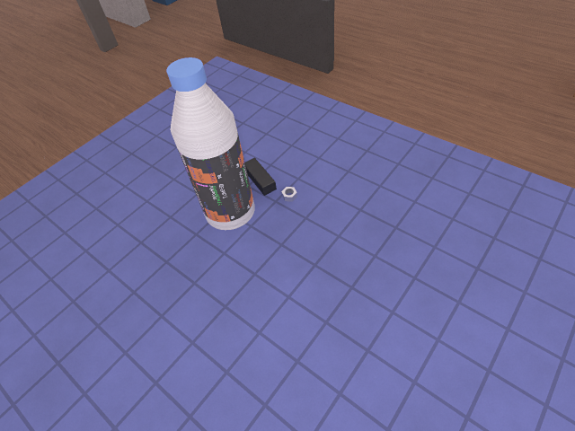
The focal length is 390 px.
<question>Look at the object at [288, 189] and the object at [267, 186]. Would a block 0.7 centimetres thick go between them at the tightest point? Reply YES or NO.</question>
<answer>YES</answer>
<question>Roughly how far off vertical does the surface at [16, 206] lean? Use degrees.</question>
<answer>90</answer>
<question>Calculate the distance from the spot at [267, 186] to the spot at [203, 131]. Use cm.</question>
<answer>13.8</answer>
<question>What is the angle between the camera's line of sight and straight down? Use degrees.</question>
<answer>39</answer>
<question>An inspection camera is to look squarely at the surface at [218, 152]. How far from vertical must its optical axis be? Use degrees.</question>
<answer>90</answer>
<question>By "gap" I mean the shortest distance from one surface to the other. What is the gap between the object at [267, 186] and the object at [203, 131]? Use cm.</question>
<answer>1.4</answer>
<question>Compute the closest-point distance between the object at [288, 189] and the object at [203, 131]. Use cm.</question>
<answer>3.5</answer>
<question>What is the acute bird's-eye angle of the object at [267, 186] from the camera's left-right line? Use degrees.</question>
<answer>58</answer>
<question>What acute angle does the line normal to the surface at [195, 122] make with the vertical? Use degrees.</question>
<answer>65</answer>
